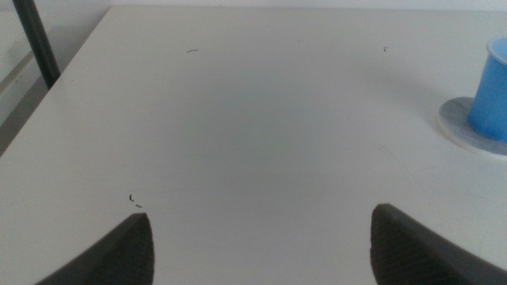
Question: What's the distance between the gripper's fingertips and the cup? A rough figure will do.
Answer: ~12 inches

